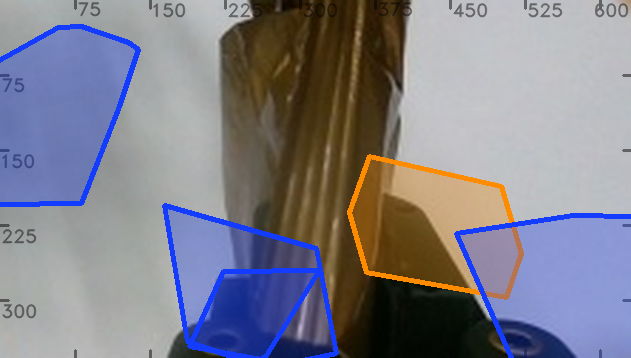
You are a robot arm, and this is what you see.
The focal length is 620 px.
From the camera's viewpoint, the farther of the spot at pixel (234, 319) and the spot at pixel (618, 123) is the spot at pixel (618, 123).
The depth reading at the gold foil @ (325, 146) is 0.08 m.
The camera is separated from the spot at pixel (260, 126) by 0.10 m.
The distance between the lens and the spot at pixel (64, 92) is 0.43 m.
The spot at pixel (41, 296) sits 0.34 m from the camera.
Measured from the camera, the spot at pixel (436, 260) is 0.09 m away.
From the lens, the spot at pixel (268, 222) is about 0.08 m away.
